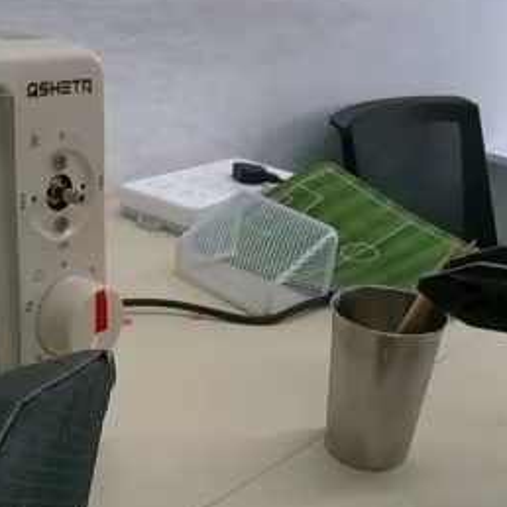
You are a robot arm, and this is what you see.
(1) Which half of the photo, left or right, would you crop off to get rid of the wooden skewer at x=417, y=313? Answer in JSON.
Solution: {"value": "right"}
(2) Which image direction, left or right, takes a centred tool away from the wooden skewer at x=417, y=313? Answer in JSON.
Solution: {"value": "left"}
